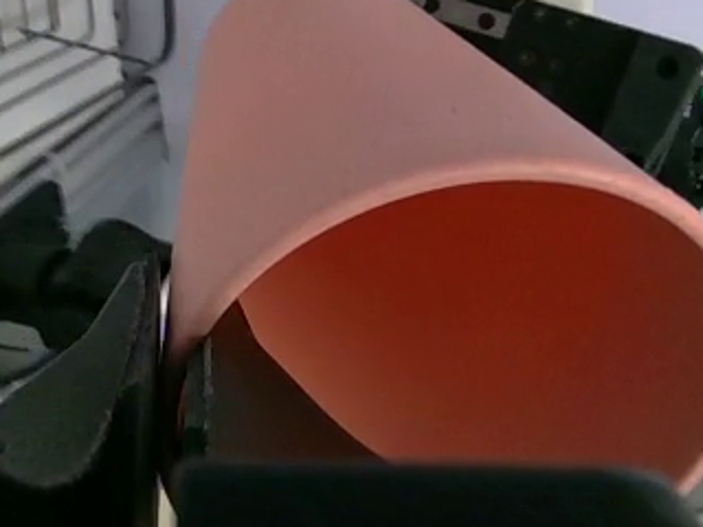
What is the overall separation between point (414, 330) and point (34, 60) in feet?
1.853

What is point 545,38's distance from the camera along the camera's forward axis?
294mm

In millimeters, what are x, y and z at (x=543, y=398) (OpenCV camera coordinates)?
(33, 23, 159)

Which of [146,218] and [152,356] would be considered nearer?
[152,356]

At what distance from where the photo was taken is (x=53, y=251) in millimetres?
608

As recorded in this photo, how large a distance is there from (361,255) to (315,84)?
66 millimetres

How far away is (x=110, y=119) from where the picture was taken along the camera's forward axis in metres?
0.772

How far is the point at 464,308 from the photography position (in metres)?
0.177

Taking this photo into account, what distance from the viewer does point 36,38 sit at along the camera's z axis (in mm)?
643

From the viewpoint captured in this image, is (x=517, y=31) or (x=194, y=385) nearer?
(x=194, y=385)

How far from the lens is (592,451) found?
149mm

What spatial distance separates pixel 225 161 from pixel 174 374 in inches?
1.50

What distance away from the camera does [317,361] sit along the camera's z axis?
0.175 metres

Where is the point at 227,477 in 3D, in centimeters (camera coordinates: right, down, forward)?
(-0.5, 0.8, 3.3)

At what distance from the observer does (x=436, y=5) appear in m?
0.309

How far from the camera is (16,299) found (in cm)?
58.8

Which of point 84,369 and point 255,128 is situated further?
point 255,128

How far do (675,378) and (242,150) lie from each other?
2.92 inches

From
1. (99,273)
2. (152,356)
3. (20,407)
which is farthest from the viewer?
(99,273)

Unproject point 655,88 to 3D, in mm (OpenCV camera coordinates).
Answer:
(94, -55, 279)

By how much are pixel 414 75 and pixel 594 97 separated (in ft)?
0.591

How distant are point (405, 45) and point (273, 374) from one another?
68 millimetres

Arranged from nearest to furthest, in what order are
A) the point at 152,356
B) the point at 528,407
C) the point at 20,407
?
the point at 20,407
the point at 152,356
the point at 528,407
